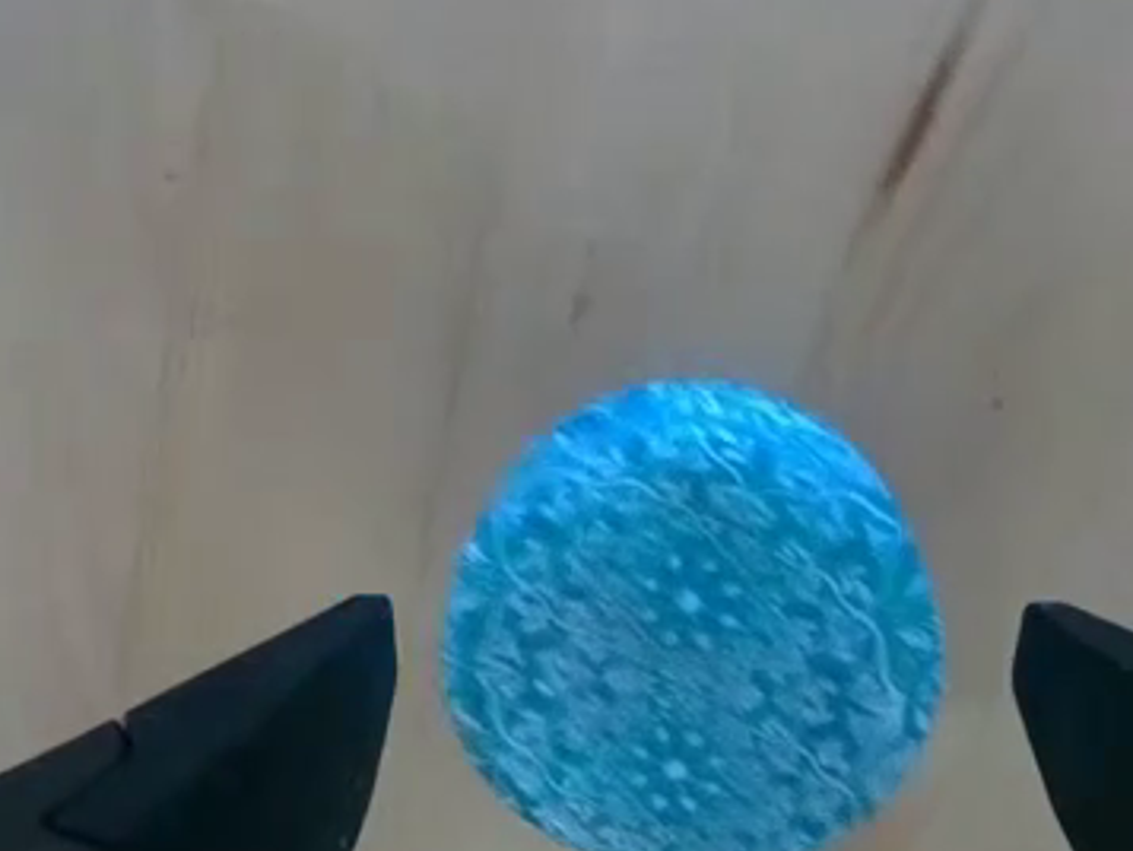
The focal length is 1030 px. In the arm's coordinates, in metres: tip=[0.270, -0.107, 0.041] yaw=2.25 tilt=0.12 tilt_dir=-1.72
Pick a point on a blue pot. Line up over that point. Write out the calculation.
Blue pot: pixel (693, 630)
Going straight down, the gripper lands at: (701, 630)
Offset right in the image ≈ -0.001 m
Offset up in the image ≈ -0.001 m
Image right, in the arm's axes = (cos(yaw), sin(yaw)) = (cos(2.25), sin(2.25)) = (-0.628, 0.778)
Image up, in the arm's axes = (-sin(yaw), cos(yaw)) = (-0.778, -0.628)
Move = offset right * image right + offset up * image up = -0.001 * (-0.628, 0.778) + (-0.001) * (-0.778, -0.628) = (0.001, 0.000) m
Goal = tip + move = (0.270, -0.107) + (0.001, 0.000) = (0.271, -0.107) m
Distance to move = sqrt(0.001^2 + 0.000^2) = 0.001 m
Lined up to begin with (within 0.02 m)? 0.001 < 0.02, so yes
